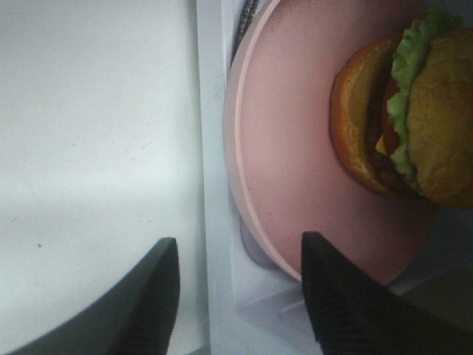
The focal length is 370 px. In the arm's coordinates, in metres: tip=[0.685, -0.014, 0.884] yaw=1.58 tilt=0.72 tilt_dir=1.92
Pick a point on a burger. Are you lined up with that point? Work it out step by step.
Burger: pixel (421, 117)
Spot straight below the gripper: (98, 195)
Gap right in the image: about 0.118 m
Gap up in the image: about 0.045 m
Image right, in the arm's axes = (cos(yaw), sin(yaw)) = (cos(1.58), sin(1.58)) = (-0.009, 1.000)
Image up, in the arm's axes = (-sin(yaw), cos(yaw)) = (-1.000, -0.009)
Move = gap right * image right + gap up * image up = 0.118 * (-0.009, 1.000) + 0.045 * (-1.000, -0.009) = (-0.046, 0.118) m
Target = tip + move = (0.685, -0.014) + (-0.046, 0.118) = (0.639, 0.104) m
Distance to move = sqrt((-0.046)^2 + 0.118^2) = 0.127 m
Lined up (within 0.02 m)? 0.127 >= 0.02, so no
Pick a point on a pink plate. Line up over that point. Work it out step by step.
Pink plate: pixel (296, 170)
Spot straight below the gripper: (98, 195)
Gap right in the image: about 0.099 m
Gap up in the image: about 0.012 m
Image right, in the arm's axes = (cos(yaw), sin(yaw)) = (cos(1.58), sin(1.58)) = (-0.009, 1.000)
Image up, in the arm's axes = (-sin(yaw), cos(yaw)) = (-1.000, -0.009)
Move = gap right * image right + gap up * image up = 0.099 * (-0.009, 1.000) + 0.012 * (-1.000, -0.009) = (-0.013, 0.099) m
Target = tip + move = (0.685, -0.014) + (-0.013, 0.099) = (0.672, 0.085) m
Distance to move = sqrt((-0.013)^2 + 0.099^2) = 0.100 m
Lined up before moving (within 0.02 m)? 0.100 >= 0.02, so no
